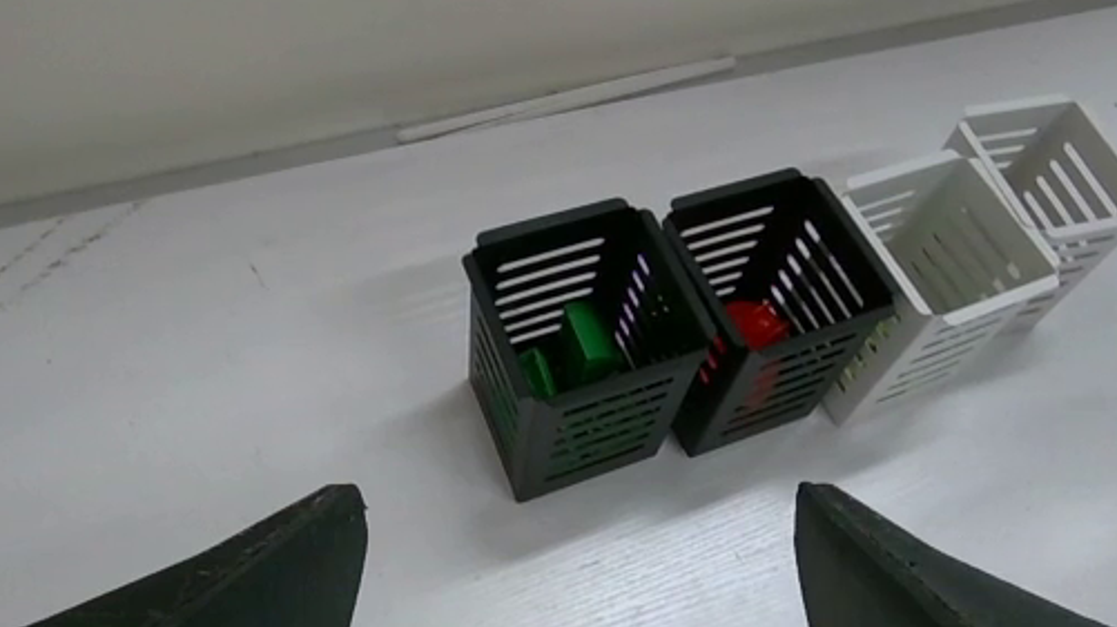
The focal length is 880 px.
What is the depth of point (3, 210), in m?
0.46
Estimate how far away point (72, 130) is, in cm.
45.3
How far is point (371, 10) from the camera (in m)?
0.47
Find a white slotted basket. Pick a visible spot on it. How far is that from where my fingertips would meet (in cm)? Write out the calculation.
Where the fingertips would meet: at (574, 502), depth ~ 14.9 cm
White slotted basket: at (1044, 150), depth ~ 48.0 cm
Forward = object depth - fingertip depth = 48.0 - 14.9 = 33.1 cm
Right of the fingertips ~ 24.7 cm
Down from the fingertips ~ -15.8 cm
Total distance = sqrt(forward**2 + right**2 + down**2) = sqrt(33.1**2 + 24.7**2 + (-15.8)**2) = 44.2 cm
